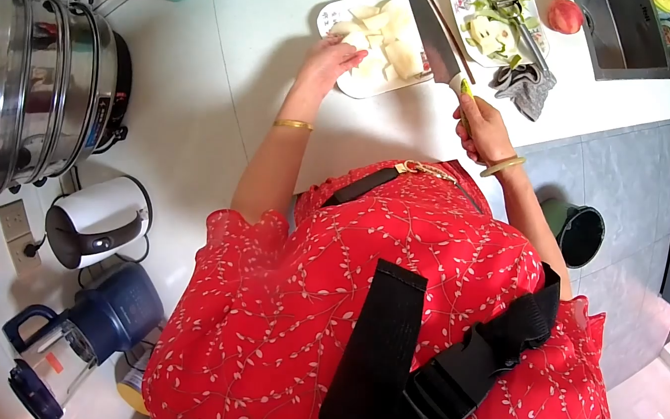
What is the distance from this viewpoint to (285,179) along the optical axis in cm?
37.8

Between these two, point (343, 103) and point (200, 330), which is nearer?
point (200, 330)

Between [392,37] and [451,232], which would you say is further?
[392,37]

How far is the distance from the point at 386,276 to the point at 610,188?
186.1cm

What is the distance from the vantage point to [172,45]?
534mm

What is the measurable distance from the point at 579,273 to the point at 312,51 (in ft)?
6.161

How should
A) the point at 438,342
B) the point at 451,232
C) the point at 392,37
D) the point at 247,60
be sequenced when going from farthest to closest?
the point at 247,60 → the point at 392,37 → the point at 451,232 → the point at 438,342

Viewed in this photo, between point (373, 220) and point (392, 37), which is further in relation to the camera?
point (392, 37)

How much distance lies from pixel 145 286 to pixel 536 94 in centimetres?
97.3

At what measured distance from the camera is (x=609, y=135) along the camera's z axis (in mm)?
1093

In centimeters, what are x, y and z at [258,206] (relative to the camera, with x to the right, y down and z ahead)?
(-9.1, -0.3, 36.0)

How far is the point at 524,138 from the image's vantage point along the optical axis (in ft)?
1.704

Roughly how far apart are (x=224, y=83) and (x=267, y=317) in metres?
0.512

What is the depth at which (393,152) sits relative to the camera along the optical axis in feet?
1.791

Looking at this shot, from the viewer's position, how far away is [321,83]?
400 millimetres

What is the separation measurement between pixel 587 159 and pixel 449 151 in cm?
122.0

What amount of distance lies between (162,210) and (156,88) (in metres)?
0.279

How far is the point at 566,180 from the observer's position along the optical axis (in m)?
1.203

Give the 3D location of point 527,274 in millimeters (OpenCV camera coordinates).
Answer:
(139, 48, 188)

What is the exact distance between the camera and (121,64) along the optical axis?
54.9cm

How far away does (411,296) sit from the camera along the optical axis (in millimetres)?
157

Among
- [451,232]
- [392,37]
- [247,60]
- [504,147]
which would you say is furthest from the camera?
[247,60]

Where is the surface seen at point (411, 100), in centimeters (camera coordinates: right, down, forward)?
(13.8, -19.7, 51.9)
